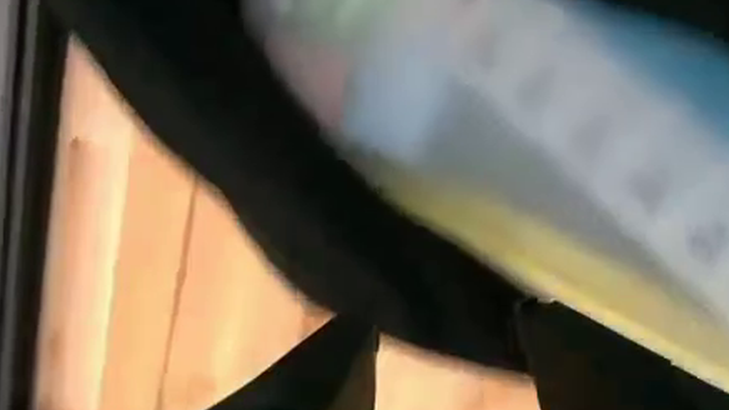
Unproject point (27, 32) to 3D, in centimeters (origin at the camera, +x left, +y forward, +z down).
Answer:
(18.7, 31.9, -9.6)

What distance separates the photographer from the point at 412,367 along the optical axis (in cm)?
29.0

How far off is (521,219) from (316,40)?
0.120 m

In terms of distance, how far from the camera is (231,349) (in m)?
0.329

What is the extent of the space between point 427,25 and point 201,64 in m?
0.099

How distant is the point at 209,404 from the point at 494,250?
0.720ft

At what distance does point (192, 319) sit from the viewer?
0.335 meters

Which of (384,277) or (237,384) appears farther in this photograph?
(237,384)

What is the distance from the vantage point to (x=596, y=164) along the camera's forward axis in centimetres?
20.3

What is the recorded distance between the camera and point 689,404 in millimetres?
59

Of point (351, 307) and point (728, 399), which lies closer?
point (728, 399)

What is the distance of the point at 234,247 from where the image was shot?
1.032ft

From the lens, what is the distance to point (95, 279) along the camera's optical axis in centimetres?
35.5

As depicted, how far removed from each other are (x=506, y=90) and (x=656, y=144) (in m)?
0.061

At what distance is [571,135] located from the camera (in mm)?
206

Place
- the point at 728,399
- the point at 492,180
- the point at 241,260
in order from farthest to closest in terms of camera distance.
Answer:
the point at 241,260, the point at 492,180, the point at 728,399

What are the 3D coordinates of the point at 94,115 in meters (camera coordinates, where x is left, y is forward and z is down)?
(0.157, 0.331, -0.052)

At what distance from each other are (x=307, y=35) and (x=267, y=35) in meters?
0.019

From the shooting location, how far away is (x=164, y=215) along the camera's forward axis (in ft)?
1.074

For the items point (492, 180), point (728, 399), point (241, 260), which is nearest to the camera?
point (728, 399)

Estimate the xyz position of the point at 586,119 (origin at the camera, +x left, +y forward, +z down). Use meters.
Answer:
(-0.085, 0.202, -0.033)

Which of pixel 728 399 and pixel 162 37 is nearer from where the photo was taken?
pixel 728 399

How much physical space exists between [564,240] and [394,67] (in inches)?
4.03
